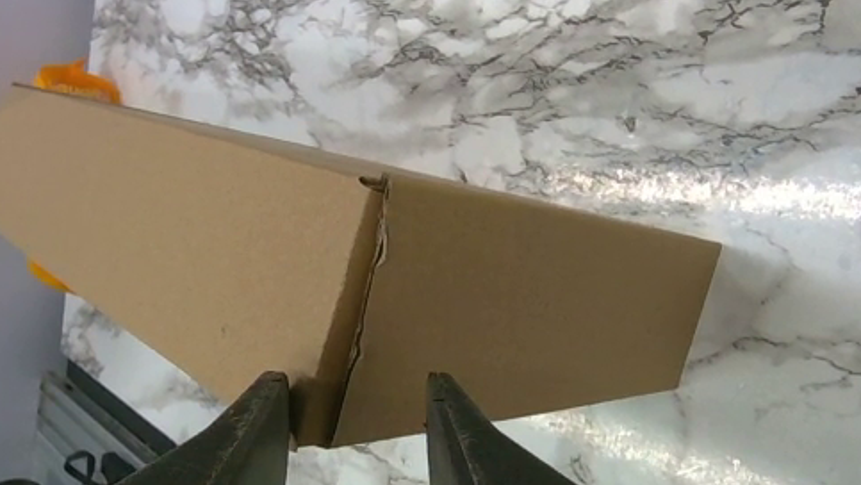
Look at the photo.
Q1. Sideways, where's the cardboard located at 254,255 compared to the fingertips?
[1] 1.0 in right
[2] 1.0 in left
A1. 2

Q2. How far from the camera would you say the cardboard located at 254,255 is?
[1] 6.5 in
[2] 3.4 in
[3] 12.3 in
A2. 1

